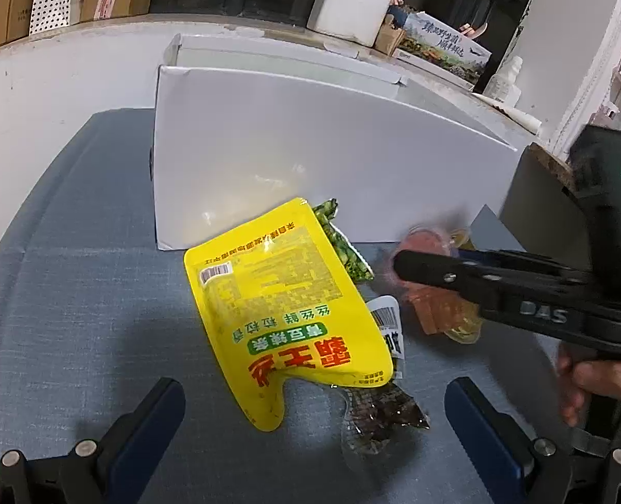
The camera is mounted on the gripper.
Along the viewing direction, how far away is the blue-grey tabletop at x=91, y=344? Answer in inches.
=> 5.3 in.
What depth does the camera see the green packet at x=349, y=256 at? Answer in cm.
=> 20.3 cm.
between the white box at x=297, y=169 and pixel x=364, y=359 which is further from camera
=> The white box at x=297, y=169.
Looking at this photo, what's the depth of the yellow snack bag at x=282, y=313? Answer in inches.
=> 6.1 in.
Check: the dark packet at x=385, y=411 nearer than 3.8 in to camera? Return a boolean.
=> False
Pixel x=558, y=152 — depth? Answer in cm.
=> 60.6 cm.
